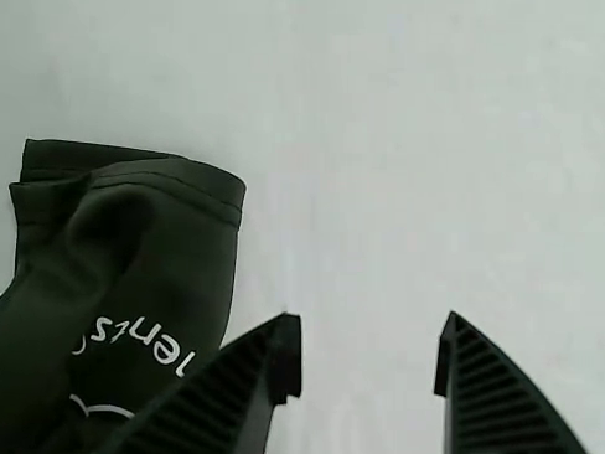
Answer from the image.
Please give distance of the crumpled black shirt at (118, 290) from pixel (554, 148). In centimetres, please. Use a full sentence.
The real-world distance between the crumpled black shirt at (118, 290) and pixel (554, 148) is approximately 18.8 centimetres.
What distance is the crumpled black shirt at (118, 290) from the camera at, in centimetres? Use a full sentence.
The estimated depth of the crumpled black shirt at (118, 290) from the camera is 22.8 centimetres.
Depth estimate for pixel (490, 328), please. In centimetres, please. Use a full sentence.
Looking through the camera, pixel (490, 328) is about 23.6 centimetres away.
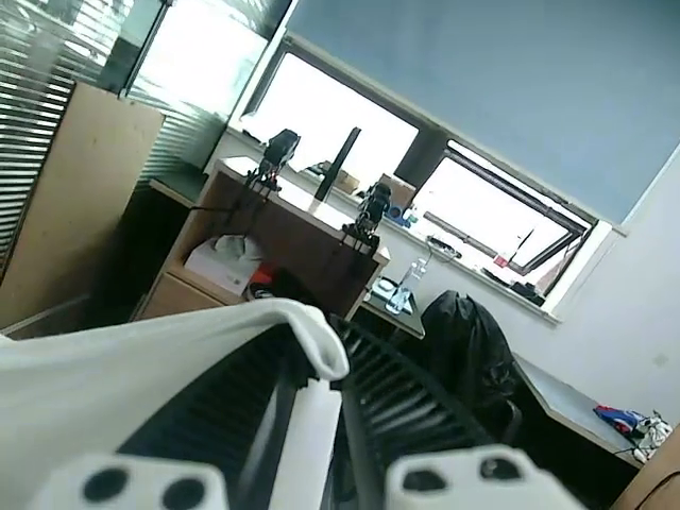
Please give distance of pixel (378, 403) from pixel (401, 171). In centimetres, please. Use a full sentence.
The real-world distance between pixel (378, 403) and pixel (401, 171) is approximately 244.7 centimetres.
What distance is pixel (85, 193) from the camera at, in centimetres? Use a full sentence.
The estimated depth of pixel (85, 193) from the camera is 157.0 centimetres.
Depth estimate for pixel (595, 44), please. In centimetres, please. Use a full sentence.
Looking through the camera, pixel (595, 44) is about 220.4 centimetres away.
